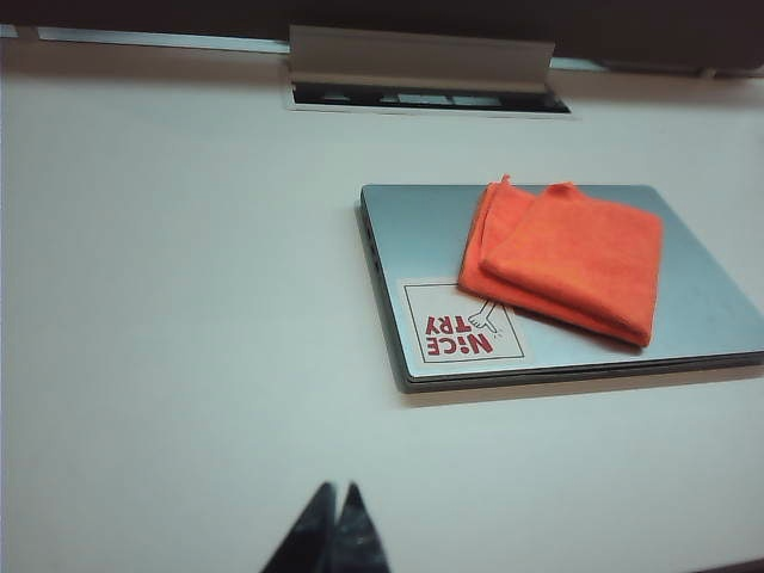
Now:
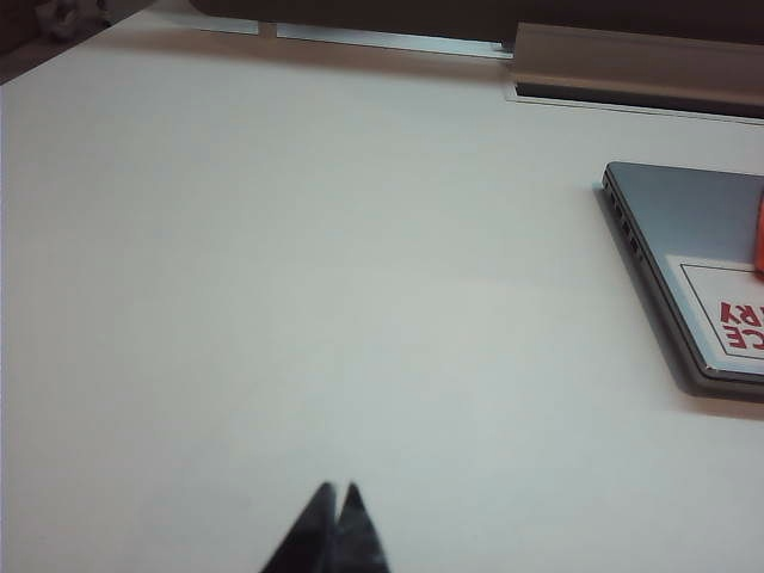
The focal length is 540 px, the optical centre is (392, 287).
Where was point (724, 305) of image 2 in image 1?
[430, 318]
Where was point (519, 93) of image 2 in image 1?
[296, 99]
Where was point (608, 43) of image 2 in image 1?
[372, 43]
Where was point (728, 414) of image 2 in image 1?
[429, 405]
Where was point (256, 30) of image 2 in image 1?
[12, 33]
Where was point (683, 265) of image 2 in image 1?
[406, 286]
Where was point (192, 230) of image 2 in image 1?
out of view
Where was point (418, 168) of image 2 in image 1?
[197, 203]
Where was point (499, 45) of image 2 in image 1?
[276, 41]
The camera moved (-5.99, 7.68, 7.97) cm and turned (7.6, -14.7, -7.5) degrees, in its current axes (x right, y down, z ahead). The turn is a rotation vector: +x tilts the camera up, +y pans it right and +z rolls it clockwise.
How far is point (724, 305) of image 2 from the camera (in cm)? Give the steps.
Match in image 1: (430, 318)
Lens distortion: small
Corrected for the turn = (430, 318) rotated by (-7.6, 14.7, 7.5) degrees = (567, 409)
Disparity in x = 567 − 724 = -157 px
Pixels from centre = 567 − 392 = 175 px
Depth = (focal length × move right − pixels from centre × move ahead) / disparity = (540 × (-5.99) − 175 × 7.97) / (-157) = (-3234.6 − 1394.75) / (-157) = -4629.35 / (-157) = 29.5 cm
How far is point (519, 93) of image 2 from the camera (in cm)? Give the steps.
Match in image 1: (296, 99)
Lens distortion: small
Corrected for the turn = (296, 99) rotated by (-7.6, 14.7, 7.5) degrees = (456, 176)
Disparity in y = 176 − 93 = 83 px
Pixels from centre = 176 − 287 = -111 px
Depth = (focal length × move down − pixels from centre × move ahead) / disparity = (540 × 7.68 − (-111) × 7.97) / 83 = (4147.2 − (-884.67)) / 83 = 5031.87 / 83 = 60.6 cm
